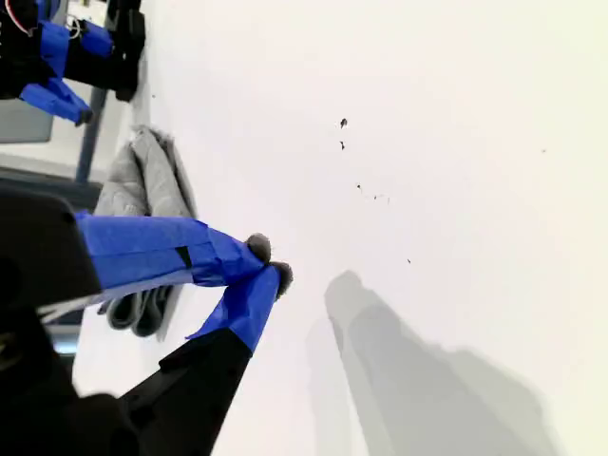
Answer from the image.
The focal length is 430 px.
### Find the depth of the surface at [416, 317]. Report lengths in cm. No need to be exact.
13 cm

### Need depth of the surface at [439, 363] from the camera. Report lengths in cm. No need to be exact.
12 cm

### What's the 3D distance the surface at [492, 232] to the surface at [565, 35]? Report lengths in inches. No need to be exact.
2 in

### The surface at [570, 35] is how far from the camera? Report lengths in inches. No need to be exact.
4 in

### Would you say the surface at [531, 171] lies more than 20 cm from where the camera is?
no

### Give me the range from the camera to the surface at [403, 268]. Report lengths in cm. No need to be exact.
13 cm

